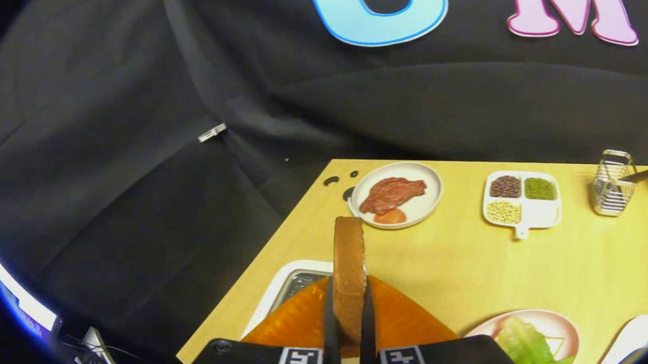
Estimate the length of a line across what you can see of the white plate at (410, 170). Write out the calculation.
Actual size ≈ 21.8 cm
Opposite edges: (351, 211), (441, 181)
Apparent size = sqrt((441 - 351)^2 + (211 - 181)^2) = 95 px
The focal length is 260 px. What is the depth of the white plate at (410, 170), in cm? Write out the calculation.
Distance = focal length * actual size / apparent size = 260 * 21.8 / 95 = 59.7 cm
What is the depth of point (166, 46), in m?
0.59
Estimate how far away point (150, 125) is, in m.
0.61
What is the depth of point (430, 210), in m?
0.49
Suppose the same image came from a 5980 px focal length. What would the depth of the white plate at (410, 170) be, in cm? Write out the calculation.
Distance = focal length * actual size / apparent size = 5980 * 21.8 / 95 = 1372.3 cm
